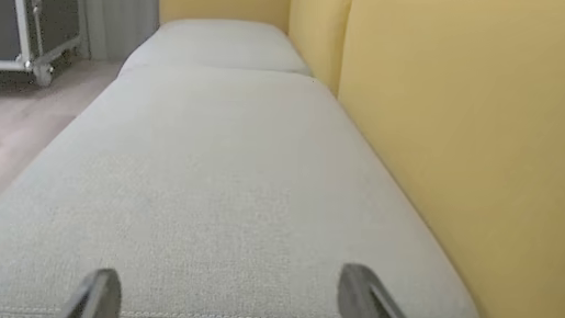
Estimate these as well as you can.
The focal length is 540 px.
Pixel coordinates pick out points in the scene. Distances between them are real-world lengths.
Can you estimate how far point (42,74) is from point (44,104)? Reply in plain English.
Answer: My estimate is 10.0 in.
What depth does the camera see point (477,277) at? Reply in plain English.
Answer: The depth is 23.0 in.
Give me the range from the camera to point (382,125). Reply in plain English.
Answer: About 39.8 in.
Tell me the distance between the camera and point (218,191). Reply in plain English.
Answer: The depth is 25.2 in.
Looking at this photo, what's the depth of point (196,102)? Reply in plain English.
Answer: I'd estimate 40.7 in.
